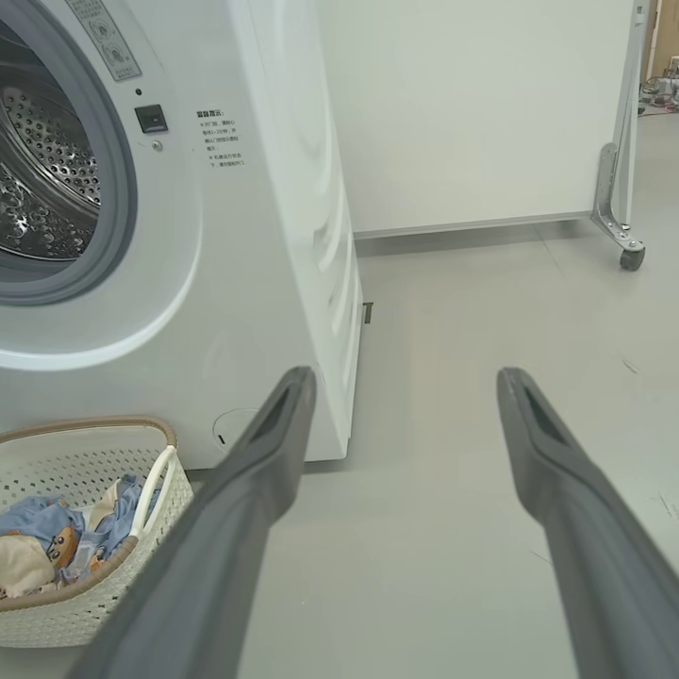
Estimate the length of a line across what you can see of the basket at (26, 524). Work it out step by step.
Actual size ≈ 25.1 cm
Endpoints: (23, 429), (32, 646)
Apparent size = √((32 − 23)² + (646 − 429)²) = 217 px
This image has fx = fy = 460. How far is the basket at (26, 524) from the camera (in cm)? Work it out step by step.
Distance = focal length × actual size / apparent size = 460 × 25.1 / 217 = 53.2 cm
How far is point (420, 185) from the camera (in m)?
1.044
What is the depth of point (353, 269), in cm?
89.3
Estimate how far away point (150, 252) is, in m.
0.461
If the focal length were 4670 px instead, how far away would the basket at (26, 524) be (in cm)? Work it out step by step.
Distance = focal length × actual size / apparent size = 4670 × 25.1 / 217 = 540.2 cm
